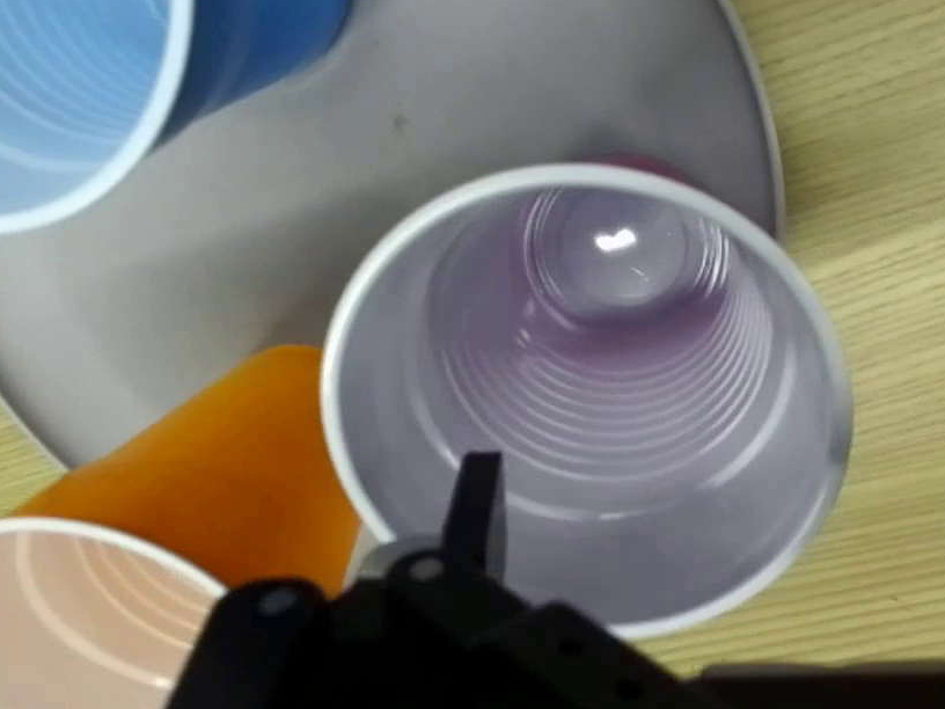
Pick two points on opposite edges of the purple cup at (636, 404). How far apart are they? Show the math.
Physical size ≈ 9.5 cm
Edges: (326, 336), (849, 452)
Size in pixels = sqrt((849 - 326)^2 + (452 - 336)^2) = 536 px
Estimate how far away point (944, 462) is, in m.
0.280
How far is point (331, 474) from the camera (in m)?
0.236
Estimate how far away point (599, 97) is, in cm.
23.7
